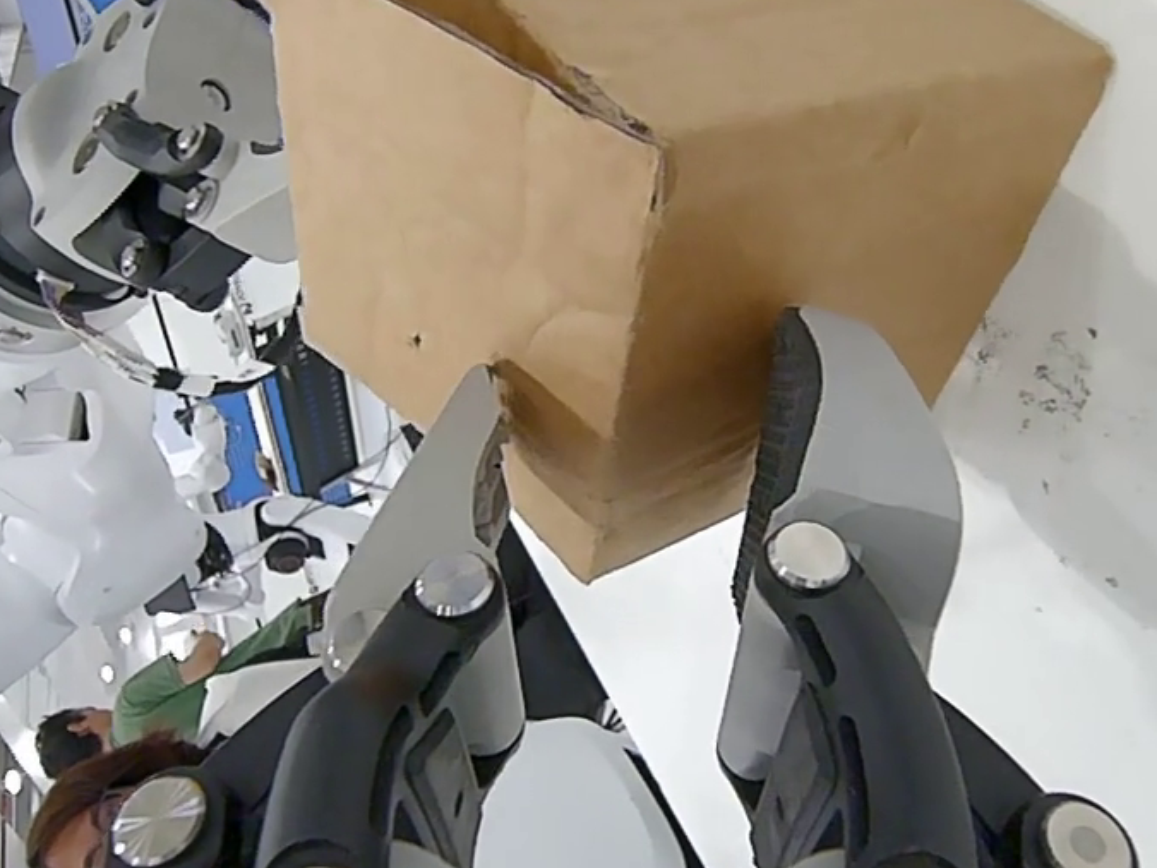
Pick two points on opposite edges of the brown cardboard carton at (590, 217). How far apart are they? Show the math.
Real span: about 12.8 cm
Endpoints: (302, 264), (1075, 140)
Span in pixels = sqrt((1075 - 302)^2 + (264 - 140)^2) = 783 px
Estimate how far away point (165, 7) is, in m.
0.19
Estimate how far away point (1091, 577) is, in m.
0.14
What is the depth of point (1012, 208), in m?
0.13
